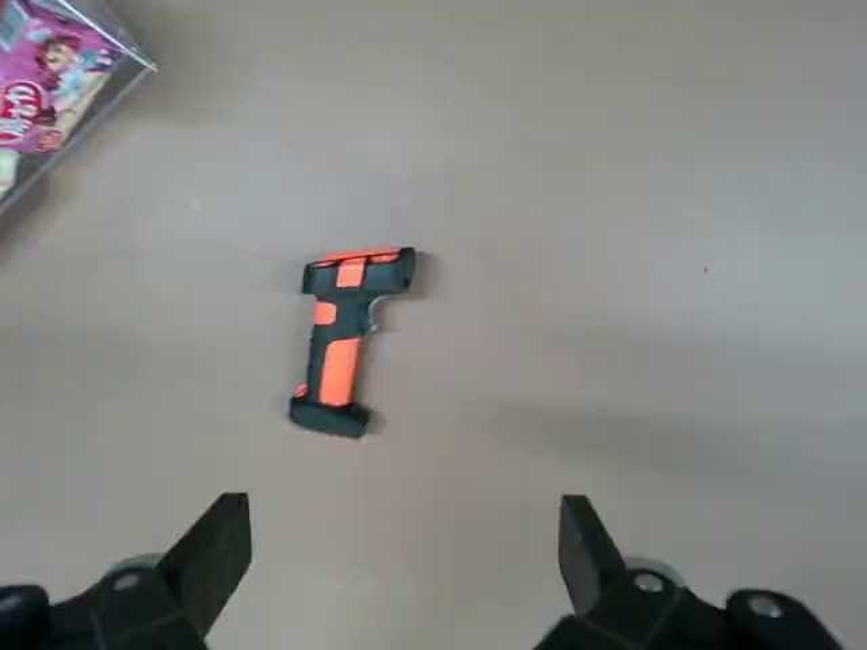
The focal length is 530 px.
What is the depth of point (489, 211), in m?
0.513
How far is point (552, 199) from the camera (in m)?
0.508
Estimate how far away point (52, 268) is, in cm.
54.7
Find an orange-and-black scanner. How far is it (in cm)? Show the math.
Pixel: (347, 280)
Endpoints: (319, 431), (364, 251)
Size in the image = sqrt((364 - 319)^2 + (431 - 251)^2) = 186 px
True size: about 17.5 cm
Depth = focal length * true size / size in the image = 530 * 17.5 / 186 = 49.9 cm
